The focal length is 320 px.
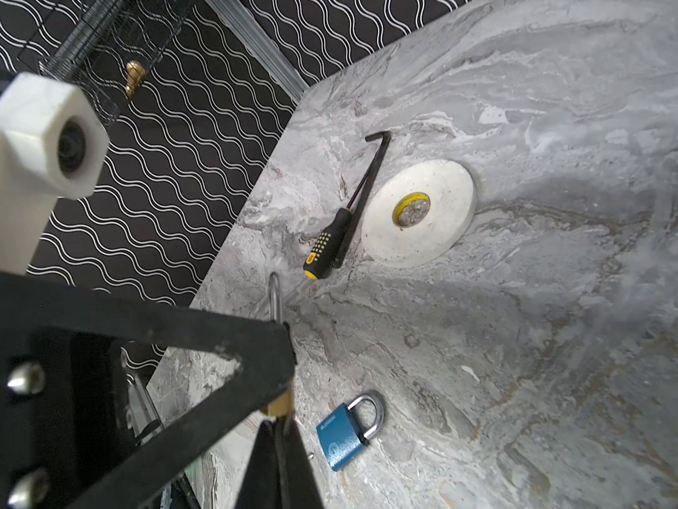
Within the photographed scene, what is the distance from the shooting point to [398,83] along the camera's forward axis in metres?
0.51

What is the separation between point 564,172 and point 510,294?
0.10 meters

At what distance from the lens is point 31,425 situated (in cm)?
5.7

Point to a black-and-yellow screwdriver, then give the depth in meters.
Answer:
(324, 248), 0.387 meters

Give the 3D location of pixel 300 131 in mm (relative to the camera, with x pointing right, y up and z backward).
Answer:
(-84, 238, -659)

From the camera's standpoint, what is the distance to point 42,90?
0.292 feet

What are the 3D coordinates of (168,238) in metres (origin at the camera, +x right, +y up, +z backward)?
(-0.358, 0.032, -0.619)

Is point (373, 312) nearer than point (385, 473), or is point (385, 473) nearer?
point (385, 473)

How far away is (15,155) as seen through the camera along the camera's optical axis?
0.278 ft

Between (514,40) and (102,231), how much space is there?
2.204 feet

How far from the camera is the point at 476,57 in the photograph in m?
0.43

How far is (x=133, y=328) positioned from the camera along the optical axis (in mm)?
73

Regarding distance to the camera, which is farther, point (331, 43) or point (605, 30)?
point (331, 43)

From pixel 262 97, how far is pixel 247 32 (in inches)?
5.07

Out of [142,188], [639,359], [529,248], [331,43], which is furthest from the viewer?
[331,43]

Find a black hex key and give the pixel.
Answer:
(380,155)

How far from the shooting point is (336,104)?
24.20 inches

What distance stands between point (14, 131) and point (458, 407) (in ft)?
0.93

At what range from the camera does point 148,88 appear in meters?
0.57
